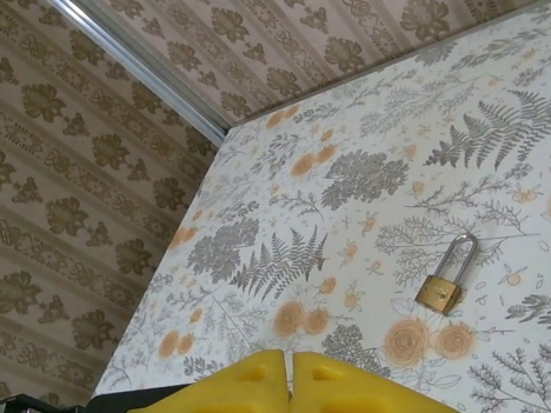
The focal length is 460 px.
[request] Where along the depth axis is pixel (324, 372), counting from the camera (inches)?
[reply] 3.2 in or so.
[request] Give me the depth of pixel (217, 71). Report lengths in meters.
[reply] The camera is 0.858 m from pixel (217, 71).
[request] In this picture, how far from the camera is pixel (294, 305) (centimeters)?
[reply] Pixel (294, 305) sits about 49.6 cm away.
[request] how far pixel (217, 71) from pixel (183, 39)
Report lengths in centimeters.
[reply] Looks like 8.3 cm.
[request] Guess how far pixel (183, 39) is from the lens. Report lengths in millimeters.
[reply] About 816 mm from the camera.
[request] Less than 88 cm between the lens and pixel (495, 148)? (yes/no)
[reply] Yes.
